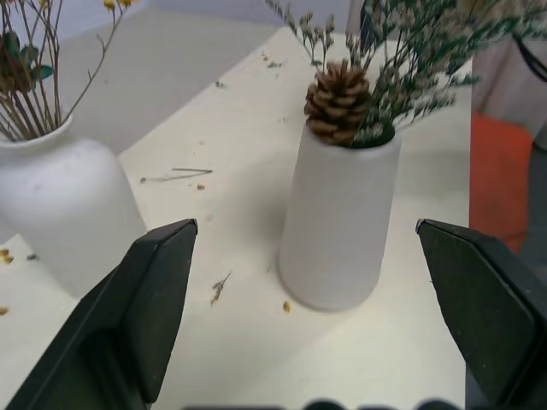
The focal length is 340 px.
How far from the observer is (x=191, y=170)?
0.372 meters

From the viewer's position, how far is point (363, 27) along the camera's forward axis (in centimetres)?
17.0

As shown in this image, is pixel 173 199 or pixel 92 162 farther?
pixel 173 199

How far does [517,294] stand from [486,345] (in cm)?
1.5

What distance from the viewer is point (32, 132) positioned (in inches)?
7.48

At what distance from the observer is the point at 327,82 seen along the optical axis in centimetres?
16.8

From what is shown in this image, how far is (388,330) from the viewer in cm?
24.1

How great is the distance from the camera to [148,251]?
74 millimetres

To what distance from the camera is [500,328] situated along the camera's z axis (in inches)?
2.59

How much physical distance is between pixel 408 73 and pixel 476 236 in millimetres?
113

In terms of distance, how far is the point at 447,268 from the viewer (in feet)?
0.285

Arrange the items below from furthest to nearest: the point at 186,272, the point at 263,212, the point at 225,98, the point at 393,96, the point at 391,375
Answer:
the point at 225,98 > the point at 263,212 > the point at 391,375 > the point at 393,96 > the point at 186,272

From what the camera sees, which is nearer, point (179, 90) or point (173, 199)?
point (173, 199)

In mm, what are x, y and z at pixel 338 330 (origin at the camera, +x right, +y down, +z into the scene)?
(47, 90, 242)

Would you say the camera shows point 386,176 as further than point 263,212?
No

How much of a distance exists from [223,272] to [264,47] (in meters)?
0.506

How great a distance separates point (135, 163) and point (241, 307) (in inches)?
8.64

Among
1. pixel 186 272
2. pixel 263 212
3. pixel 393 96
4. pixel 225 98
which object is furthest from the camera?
pixel 225 98

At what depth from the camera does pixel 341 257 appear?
0.222m

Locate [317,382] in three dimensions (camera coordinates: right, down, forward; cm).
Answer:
(2.9, 11.5, 21.7)

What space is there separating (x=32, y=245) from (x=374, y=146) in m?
0.219

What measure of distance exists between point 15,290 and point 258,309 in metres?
0.192

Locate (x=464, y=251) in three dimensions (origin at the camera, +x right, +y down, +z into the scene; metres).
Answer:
(0.045, 0.011, 0.078)
